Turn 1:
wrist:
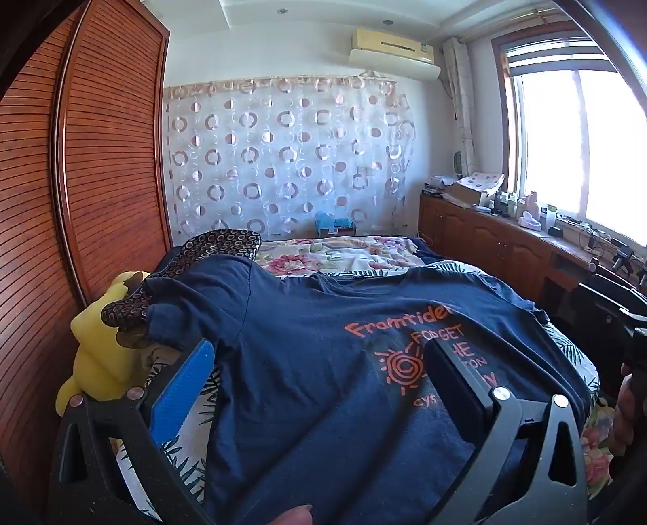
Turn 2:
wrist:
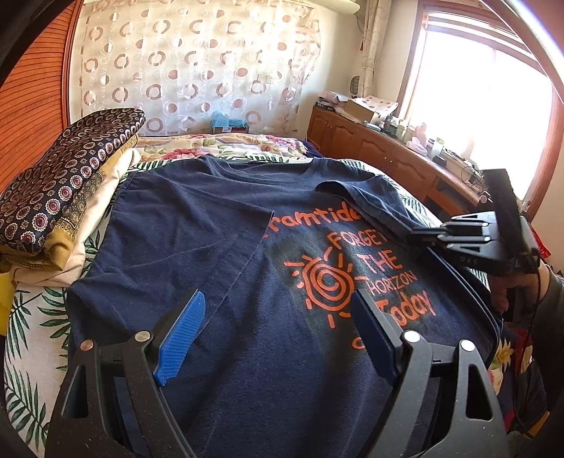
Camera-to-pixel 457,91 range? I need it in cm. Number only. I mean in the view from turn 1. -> 152
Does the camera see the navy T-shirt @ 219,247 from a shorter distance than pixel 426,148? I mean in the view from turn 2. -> Yes.
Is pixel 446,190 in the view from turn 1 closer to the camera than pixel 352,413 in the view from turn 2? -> No.
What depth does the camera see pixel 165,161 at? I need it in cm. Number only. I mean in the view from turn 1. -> 170
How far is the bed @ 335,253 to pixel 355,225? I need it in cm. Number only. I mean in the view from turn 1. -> 79
